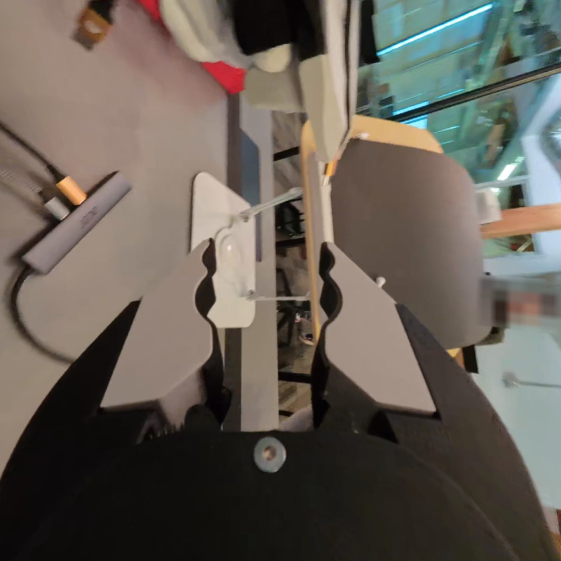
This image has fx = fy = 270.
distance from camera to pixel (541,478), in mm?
It's roughly 3443 mm from the lens.
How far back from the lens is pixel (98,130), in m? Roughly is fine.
Somewhere near 0.25 m.
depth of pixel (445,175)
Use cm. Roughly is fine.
Pixel (445,175) sits about 42 cm away.
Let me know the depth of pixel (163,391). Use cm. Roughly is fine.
6 cm.
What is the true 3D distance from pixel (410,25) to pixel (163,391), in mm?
Straight line: 7119 mm.
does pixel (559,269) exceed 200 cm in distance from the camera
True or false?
true
